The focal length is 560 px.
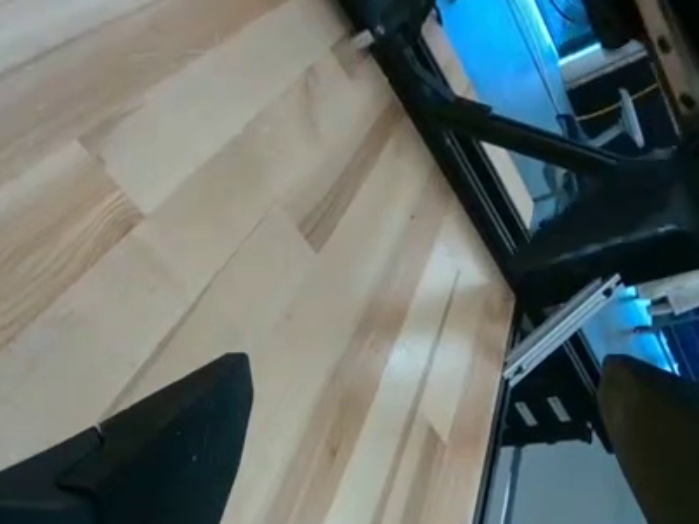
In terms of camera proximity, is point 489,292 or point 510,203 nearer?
point 489,292

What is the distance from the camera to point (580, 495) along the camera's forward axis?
265.1 centimetres

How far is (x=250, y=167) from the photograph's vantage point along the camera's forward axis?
335 mm

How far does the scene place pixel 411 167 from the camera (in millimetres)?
492

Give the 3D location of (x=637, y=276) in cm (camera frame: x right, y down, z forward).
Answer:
(27.7, 1.4, 52.2)

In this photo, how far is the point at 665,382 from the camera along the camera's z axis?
0.086 m

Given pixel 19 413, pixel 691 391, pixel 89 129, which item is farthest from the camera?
pixel 89 129

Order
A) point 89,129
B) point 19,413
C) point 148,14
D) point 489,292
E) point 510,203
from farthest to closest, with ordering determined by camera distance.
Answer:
point 510,203 > point 489,292 > point 148,14 > point 89,129 > point 19,413

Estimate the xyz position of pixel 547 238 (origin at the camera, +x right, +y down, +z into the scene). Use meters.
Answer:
(0.064, -0.008, 0.178)

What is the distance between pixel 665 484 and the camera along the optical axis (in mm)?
83

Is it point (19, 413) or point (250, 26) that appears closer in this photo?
point (19, 413)

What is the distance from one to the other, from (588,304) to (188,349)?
40.9 cm

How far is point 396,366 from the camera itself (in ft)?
1.282

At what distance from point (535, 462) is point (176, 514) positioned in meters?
2.596

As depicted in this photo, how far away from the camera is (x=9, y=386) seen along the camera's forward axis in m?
0.205

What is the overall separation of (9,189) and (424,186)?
34.1 centimetres

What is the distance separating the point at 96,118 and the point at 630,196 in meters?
0.228

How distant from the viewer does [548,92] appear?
3.738 meters

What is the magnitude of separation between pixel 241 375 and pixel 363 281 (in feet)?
0.954

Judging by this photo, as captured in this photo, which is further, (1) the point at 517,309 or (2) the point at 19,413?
(1) the point at 517,309

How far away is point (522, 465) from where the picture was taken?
89.83 inches

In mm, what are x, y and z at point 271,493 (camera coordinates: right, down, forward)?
(-39, 116, 278)

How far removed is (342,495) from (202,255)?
0.155 metres
